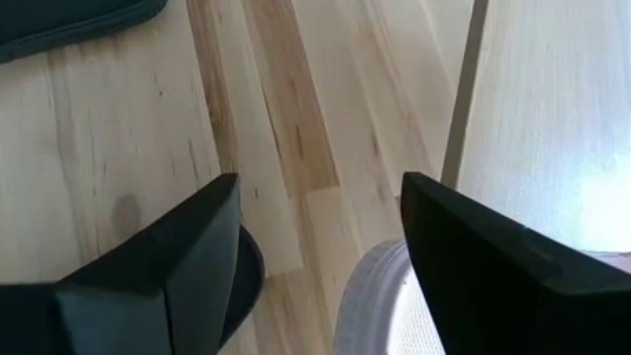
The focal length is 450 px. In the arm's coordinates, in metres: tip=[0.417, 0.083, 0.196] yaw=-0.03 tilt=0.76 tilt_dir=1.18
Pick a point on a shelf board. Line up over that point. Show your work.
Shelf board: pixel (580, 72)
Where the gripper would land: (203, 243)
Gap right in the image ≈ 0.185 m
Gap up in the image ≈ 0.087 m
Image right, in the arm's axes = (cos(yaw), sin(yaw)) = (cos(-0.03), sin(-0.03)) = (1.000, -0.030)
Image up, in the arm's axes = (-sin(yaw), cos(yaw)) = (0.030, 1.000)
Move = gap right × image right + gap up × image up = 0.185 × (1.000, -0.030) + 0.087 × (0.030, 1.000) = (0.188, 0.081) m
Goal = tip + move = (0.417, 0.083) + (0.188, 0.081) = (0.605, 0.164) m
Distance to move = √(0.188² + 0.081²) = 0.205 m
Lined up to begin with (within 0.02 m)? 0.205 ≥ 0.02, so no
